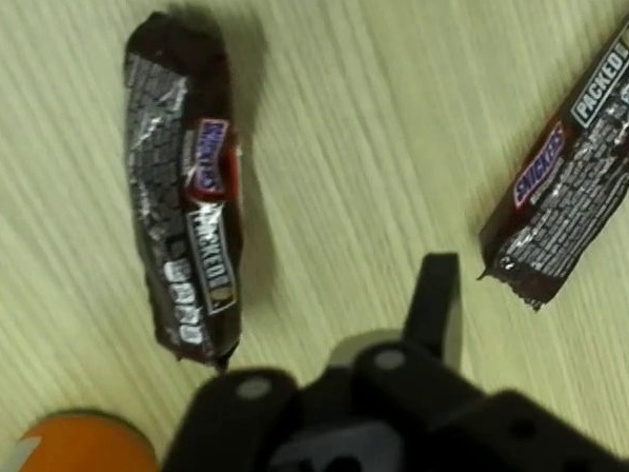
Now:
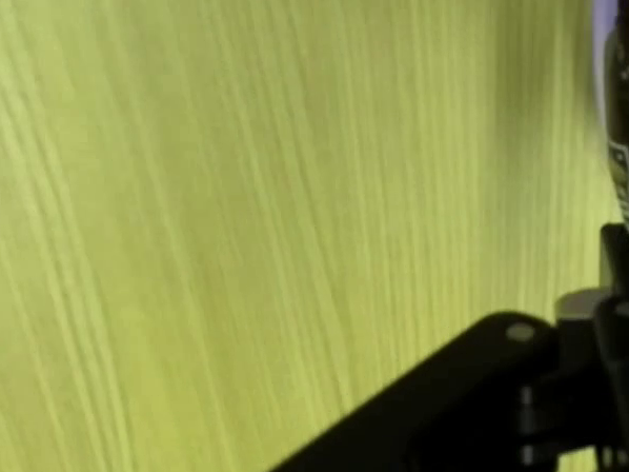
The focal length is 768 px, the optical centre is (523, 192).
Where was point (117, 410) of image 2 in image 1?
hidden
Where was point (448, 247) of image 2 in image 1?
out of view
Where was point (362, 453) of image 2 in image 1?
on the gripper
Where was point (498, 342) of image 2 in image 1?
on the gripper
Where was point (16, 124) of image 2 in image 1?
[375, 148]
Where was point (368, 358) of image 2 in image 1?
out of view
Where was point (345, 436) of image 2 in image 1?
on the gripper
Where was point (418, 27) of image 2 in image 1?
out of view
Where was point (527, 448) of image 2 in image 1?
on the gripper
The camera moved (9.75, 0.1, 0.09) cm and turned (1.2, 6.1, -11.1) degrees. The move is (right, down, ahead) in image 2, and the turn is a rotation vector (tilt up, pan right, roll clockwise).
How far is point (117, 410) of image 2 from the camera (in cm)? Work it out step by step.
Match in image 1: hidden, so can't triangulate
Depth ≈ 32.5 cm
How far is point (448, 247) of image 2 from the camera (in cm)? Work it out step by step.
Match in image 1: out of view, so can't triangulate
Depth ≈ 29.8 cm
